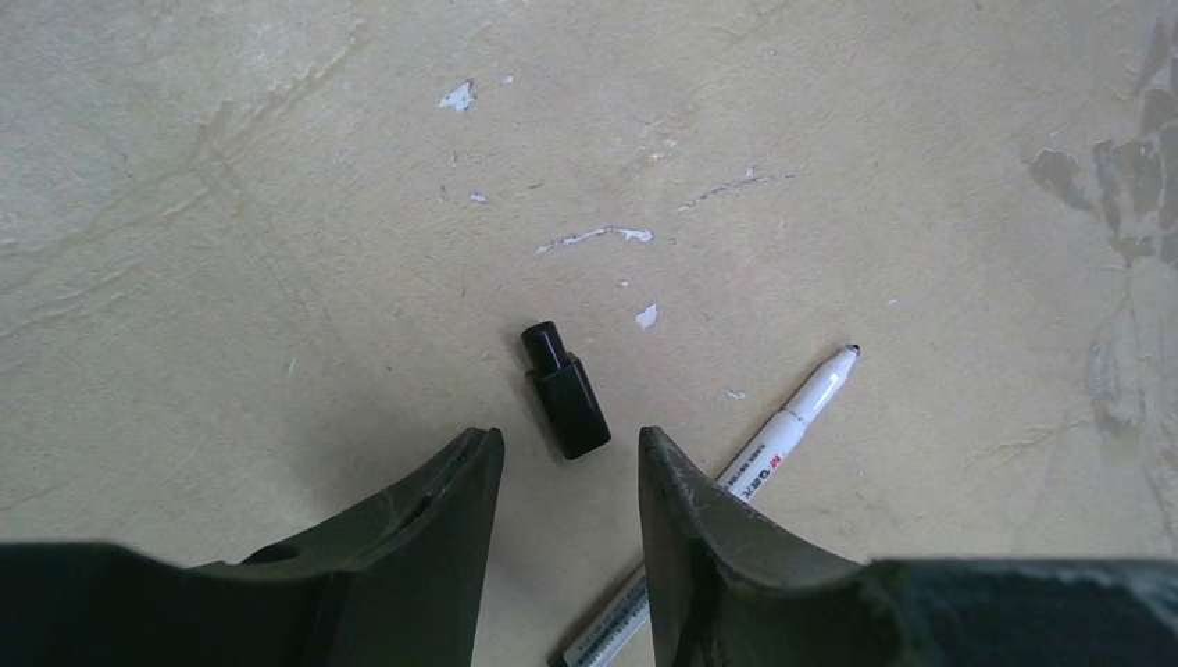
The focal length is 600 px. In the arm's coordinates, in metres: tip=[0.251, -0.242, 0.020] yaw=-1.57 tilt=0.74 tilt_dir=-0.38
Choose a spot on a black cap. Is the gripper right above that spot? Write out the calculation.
Black cap: at (557, 375)
Spot straight below the gripper: (563, 431)
Gap right in the image ~ -0.002 m
Gap up in the image ~ 0.015 m
Image right, in the arm's axes = (cos(yaw), sin(yaw)) = (cos(-1.57), sin(-1.57)) = (0.001, -1.000)
Image up, in the arm's axes = (-sin(yaw), cos(yaw)) = (1.000, 0.001)
Move = gap right * image right + gap up * image up = -0.002 * (0.001, -1.000) + 0.015 * (1.000, 0.001) = (0.015, 0.002) m
Target = tip + move = (0.251, -0.242) + (0.015, 0.002) = (0.266, -0.240) m
Length of the move = sqrt(0.015**2 + 0.002**2) = 0.015 m
Lined up (within 0.02 m)? 0.015 < 0.02, so yes
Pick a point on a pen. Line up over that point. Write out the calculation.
Pen: at (771, 445)
Spot straight below the gripper: (563, 431)
Gap right in the image ~ 0.061 m
Gap up in the image ~ -0.010 m
Image right, in the arm's axes = (cos(yaw), sin(yaw)) = (cos(-1.57), sin(-1.57)) = (0.001, -1.000)
Image up, in the arm's axes = (-sin(yaw), cos(yaw)) = (1.000, 0.001)
Move = gap right * image right + gap up * image up = 0.061 * (0.001, -1.000) + (-0.010) * (1.000, 0.001) = (-0.010, -0.061) m
Target = tip + move = (0.251, -0.242) + (-0.010, -0.061) = (0.241, -0.303) m
Length of the move = sqrt((-0.010)**2 + (-0.061)**2) = 0.062 m
Lined up already (within 0.02 m)? 0.062 >= 0.02, so no
